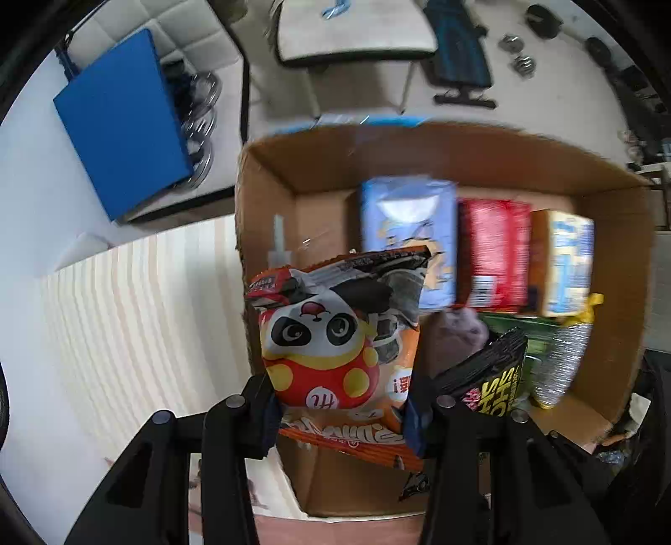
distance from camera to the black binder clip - not in this picture
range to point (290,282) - 9 centimetres
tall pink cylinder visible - no
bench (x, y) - (139,319)
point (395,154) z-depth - 14 centimetres
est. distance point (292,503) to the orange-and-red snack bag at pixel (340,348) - 38 centimetres
